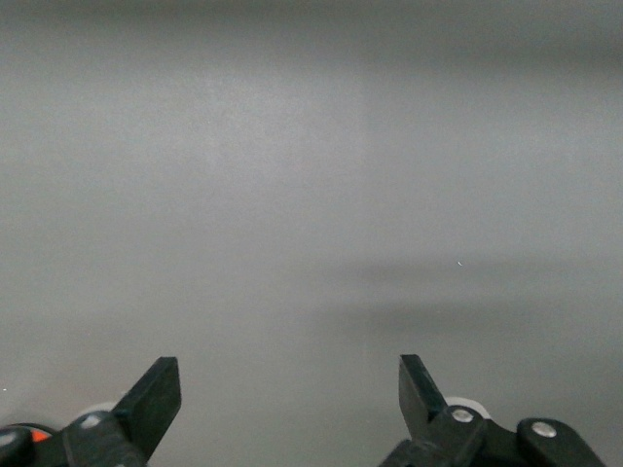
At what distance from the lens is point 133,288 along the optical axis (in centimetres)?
56.3

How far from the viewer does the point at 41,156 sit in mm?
536

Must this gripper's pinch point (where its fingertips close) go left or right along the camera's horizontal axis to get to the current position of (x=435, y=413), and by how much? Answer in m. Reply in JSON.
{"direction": "right", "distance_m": 0.047}

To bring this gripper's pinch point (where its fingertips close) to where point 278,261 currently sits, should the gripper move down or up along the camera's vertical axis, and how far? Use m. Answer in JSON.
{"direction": "up", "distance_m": 0.028}

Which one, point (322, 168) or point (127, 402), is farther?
point (322, 168)

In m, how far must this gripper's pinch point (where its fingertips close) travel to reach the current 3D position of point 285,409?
0.472

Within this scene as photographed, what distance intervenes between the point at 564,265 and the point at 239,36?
1.846 ft

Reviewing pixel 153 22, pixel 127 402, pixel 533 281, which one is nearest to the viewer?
pixel 127 402

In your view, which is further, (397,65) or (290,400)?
(290,400)

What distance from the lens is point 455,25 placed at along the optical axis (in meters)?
0.501

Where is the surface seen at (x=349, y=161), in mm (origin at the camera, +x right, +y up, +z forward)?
(50, 108, 530)

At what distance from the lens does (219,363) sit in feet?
1.898

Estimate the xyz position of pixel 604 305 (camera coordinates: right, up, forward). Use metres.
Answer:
(0.430, -0.100, 0.555)

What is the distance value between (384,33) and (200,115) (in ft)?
0.904

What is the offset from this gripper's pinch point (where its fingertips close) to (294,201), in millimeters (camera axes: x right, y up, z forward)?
(-18, 113, 375)

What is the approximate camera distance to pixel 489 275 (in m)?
0.551

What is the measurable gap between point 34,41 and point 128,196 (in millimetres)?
239

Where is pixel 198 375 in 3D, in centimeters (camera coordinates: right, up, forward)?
(-18.0, -21.3, 58.2)

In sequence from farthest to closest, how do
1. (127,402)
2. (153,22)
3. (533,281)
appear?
(533,281)
(153,22)
(127,402)

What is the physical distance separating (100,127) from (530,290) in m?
0.663

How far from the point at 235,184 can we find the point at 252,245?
0.300ft

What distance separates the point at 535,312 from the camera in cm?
55.8

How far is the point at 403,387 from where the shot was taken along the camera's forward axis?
0.469 ft

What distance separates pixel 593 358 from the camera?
1.862 ft

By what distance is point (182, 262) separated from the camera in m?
0.556

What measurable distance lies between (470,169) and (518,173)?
68 mm

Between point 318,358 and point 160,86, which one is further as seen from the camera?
point 318,358
